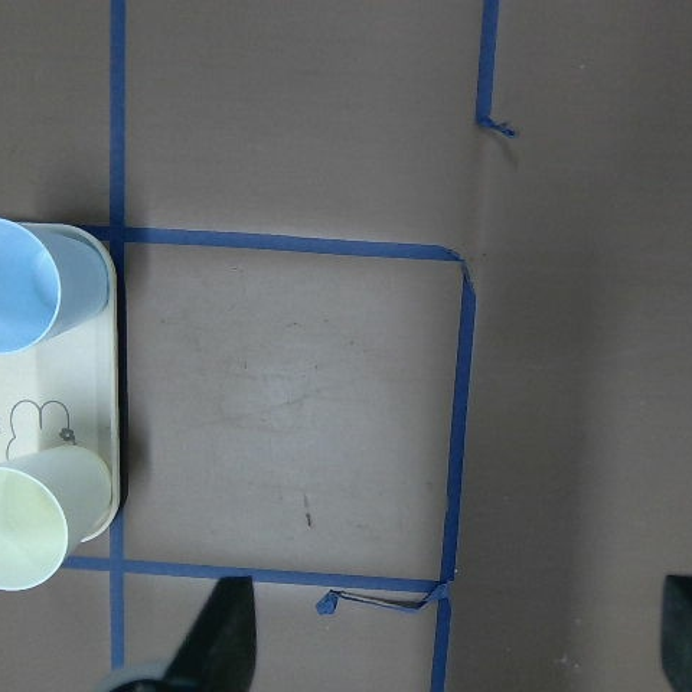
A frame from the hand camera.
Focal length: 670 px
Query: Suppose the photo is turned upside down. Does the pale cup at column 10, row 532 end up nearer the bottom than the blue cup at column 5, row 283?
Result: no
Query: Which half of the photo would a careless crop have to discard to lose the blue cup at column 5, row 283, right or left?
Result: left
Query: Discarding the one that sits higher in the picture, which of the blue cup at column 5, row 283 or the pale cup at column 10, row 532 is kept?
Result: the pale cup
